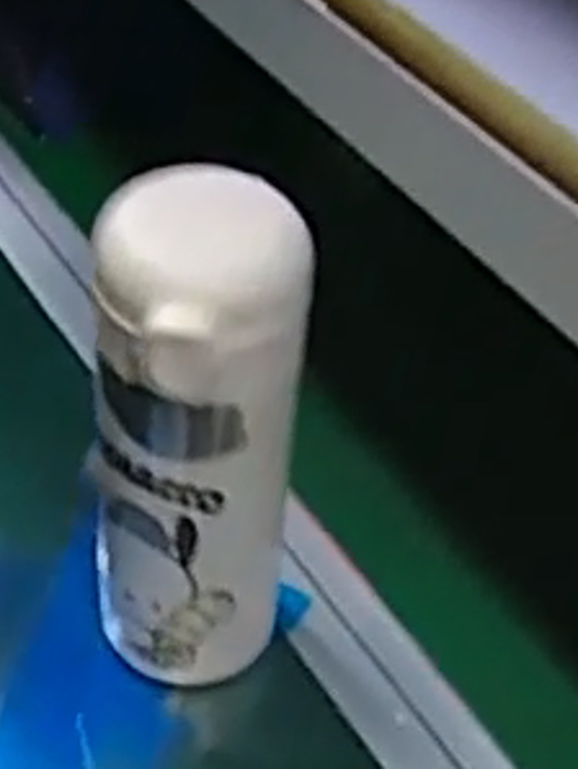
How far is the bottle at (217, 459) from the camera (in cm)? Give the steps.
Endpoints: (200, 164), (200, 687)
Actual size ≈ 16.9 cm
Size in pixels = 687 − 164 = 523 px
Focal length ≈ 1470 px
Depth = focal length × actual size ÷ size in pixels = 1470 × 16.9 ÷ 523 = 47.5 cm
